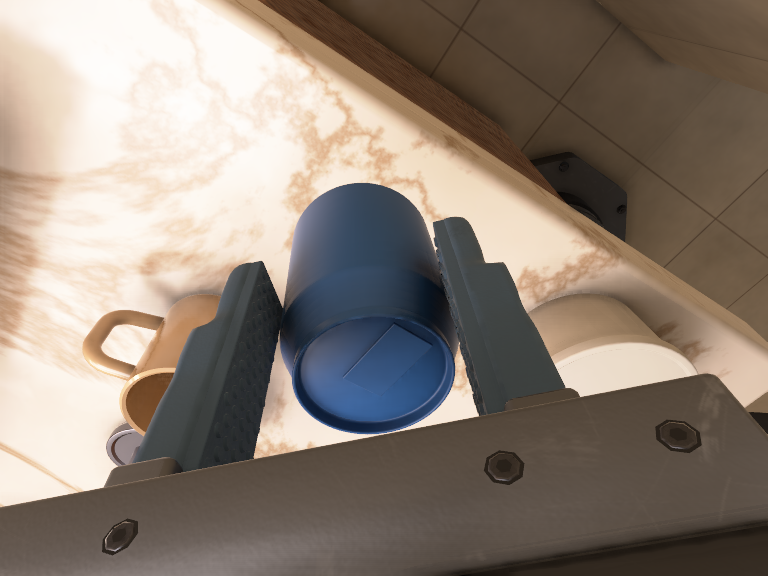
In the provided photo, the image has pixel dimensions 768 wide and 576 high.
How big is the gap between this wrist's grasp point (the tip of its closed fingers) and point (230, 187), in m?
0.214

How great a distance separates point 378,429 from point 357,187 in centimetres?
8.8

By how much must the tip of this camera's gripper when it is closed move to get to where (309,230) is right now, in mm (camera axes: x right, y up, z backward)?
(-17, 14, -18)

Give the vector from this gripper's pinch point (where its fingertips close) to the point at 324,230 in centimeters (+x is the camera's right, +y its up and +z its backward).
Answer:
(-1.0, 1.3, -1.0)

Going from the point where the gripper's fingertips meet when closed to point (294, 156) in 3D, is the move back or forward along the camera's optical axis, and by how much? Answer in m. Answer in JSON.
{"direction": "forward", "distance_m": 0.172}

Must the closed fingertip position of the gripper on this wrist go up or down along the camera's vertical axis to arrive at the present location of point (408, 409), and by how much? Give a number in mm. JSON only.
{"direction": "down", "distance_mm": 44}

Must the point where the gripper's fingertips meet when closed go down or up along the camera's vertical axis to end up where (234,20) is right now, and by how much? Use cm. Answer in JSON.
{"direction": "up", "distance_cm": 14.6}

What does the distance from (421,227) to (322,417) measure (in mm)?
75

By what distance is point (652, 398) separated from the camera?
6.4 centimetres

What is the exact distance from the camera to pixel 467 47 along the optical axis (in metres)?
1.127

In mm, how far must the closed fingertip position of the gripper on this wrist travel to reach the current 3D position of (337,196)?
40

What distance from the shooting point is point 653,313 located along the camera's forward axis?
412 mm

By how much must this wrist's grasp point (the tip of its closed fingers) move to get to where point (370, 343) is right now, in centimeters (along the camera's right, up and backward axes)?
(0.5, -2.2, 1.7)

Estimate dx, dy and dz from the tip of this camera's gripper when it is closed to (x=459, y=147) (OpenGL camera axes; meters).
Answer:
(0.061, 0.091, -0.189)

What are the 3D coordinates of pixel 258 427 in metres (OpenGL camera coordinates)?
(-0.030, -0.033, -0.118)

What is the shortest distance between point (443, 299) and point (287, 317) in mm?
46

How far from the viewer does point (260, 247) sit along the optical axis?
36.2 centimetres

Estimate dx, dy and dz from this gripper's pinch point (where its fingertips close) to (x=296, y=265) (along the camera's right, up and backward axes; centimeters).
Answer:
(-1.9, 0.1, -0.7)

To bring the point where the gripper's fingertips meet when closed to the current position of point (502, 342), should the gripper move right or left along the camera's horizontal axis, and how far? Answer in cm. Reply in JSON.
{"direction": "right", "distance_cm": 3.2}

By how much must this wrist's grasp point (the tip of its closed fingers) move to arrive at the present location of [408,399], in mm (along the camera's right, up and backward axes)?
(17, -40, 4)
